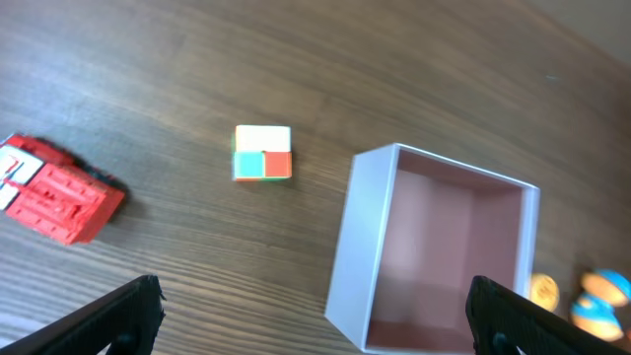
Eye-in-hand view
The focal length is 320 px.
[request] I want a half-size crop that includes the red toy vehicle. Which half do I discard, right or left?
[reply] Right.
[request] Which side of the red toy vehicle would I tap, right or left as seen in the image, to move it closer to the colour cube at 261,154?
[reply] Left.
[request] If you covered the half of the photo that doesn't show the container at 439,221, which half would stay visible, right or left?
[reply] Right.
